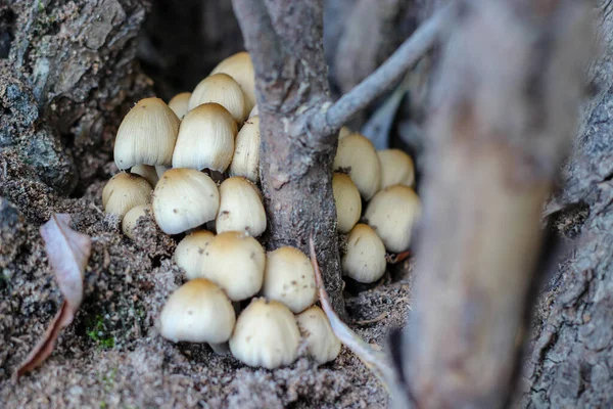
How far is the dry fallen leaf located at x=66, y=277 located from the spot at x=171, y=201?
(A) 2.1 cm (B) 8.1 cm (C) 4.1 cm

C

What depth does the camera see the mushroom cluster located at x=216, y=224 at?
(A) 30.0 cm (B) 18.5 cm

A

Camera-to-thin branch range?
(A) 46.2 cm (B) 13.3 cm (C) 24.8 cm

C

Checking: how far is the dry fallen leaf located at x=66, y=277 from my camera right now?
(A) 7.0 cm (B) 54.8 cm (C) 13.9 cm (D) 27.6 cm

D

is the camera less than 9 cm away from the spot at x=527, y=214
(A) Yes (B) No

B

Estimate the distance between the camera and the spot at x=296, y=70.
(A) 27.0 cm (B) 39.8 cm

A

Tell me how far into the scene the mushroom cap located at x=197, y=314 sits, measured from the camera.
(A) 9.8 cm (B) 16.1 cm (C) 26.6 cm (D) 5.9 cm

C

